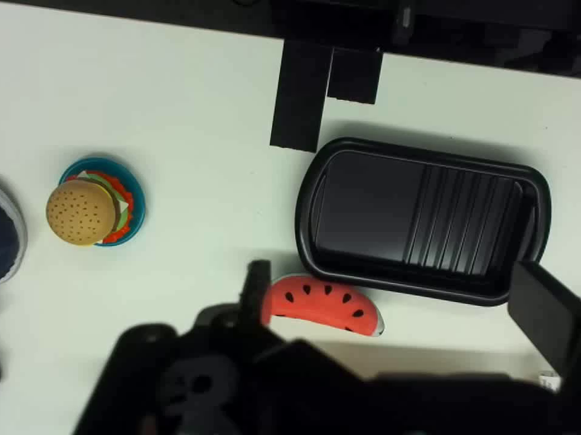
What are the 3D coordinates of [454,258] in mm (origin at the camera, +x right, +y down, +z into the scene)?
(183, 46, 490)

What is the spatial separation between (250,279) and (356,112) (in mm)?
358

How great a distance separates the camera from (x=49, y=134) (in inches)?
19.30

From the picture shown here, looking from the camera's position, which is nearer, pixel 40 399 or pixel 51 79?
pixel 51 79

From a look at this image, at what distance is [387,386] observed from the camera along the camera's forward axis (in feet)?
0.293

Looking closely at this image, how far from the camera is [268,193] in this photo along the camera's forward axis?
1.607ft

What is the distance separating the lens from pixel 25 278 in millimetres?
539

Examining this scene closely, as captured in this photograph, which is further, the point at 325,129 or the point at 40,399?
the point at 40,399

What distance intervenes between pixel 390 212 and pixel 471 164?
96 mm

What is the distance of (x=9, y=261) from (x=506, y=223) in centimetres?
55.7

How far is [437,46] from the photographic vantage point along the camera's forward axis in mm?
449

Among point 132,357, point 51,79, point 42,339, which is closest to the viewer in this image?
point 132,357

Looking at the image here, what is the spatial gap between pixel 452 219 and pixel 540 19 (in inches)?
8.44

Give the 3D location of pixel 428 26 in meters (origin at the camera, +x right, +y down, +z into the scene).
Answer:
(0.141, -0.197, 0.453)

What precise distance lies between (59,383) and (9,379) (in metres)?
0.064

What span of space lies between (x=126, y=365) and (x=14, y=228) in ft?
1.616

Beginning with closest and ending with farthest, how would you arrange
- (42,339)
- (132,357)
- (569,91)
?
(132,357) < (569,91) < (42,339)

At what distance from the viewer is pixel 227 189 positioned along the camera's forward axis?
1.613 feet

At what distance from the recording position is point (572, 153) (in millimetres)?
455

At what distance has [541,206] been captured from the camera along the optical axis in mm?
446

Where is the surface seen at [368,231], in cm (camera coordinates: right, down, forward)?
(8.7, 1.5, 49.0)

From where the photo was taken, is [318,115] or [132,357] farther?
[318,115]

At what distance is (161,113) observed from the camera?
0.475 m
